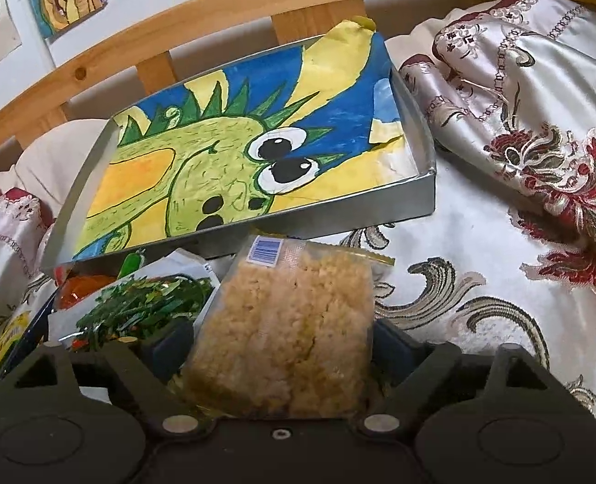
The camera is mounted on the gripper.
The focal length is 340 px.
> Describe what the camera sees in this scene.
A clear packet of pale, crumbly-looking food sits near the dark gripper, next to a pack with green strips on it. Behind it, a shallow box holds a colourful painting of a green cartoon creature with big eyes. Everything rests on shiny, embroidered bedding in front of a wooden rail.
> From where the camera is, is the bed at (485, 247) the more distant one compared to the puffed-rice bar pack at (287, 330)? (yes/no)
yes
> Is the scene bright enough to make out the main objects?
Yes, it is lit well enough
> What's the distance from my viewpoint to pixel (322, 197), in m?
0.239
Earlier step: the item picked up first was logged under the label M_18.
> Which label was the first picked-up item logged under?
M_18
> what is distance between the puffed-rice bar pack at (287, 330) and pixel (572, 271)
(in m)
0.139
> please estimate depth for the green dinosaur drawing at (232, 147)
(in m)
0.314
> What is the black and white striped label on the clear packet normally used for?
Scanning the product at a checkout
